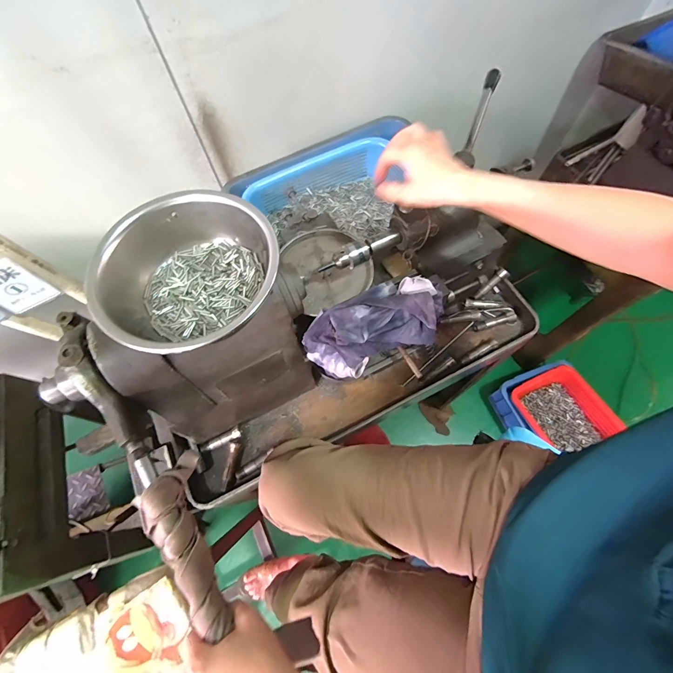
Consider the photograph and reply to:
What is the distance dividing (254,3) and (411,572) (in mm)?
907

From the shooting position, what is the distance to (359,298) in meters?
0.440

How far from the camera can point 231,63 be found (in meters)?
0.605

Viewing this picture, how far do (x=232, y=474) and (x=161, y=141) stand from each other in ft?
2.094

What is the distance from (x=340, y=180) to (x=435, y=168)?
41.1cm

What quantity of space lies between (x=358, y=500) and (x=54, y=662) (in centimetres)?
51.9

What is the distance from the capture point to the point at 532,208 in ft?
1.137

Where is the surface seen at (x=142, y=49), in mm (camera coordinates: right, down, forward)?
(-302, -447, 524)

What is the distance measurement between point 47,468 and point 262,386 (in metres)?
0.499

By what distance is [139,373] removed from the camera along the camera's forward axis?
37.4 centimetres

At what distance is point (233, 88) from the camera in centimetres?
64.1

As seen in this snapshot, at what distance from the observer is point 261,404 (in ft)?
1.887

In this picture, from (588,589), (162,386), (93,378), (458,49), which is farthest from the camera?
(458,49)

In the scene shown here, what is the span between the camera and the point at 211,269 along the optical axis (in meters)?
0.384

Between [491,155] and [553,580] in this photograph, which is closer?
[553,580]

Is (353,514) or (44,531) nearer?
(353,514)

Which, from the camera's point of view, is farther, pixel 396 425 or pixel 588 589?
pixel 396 425

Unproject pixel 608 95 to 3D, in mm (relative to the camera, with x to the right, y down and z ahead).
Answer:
(799, -709, 989)

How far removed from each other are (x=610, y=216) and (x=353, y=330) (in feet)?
0.894

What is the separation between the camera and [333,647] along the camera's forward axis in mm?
461

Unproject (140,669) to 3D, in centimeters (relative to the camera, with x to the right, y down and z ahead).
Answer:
(-28.6, 48.7, 49.1)

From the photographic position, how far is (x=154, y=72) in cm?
55.6

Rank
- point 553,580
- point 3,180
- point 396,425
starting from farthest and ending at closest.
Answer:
point 396,425 → point 3,180 → point 553,580
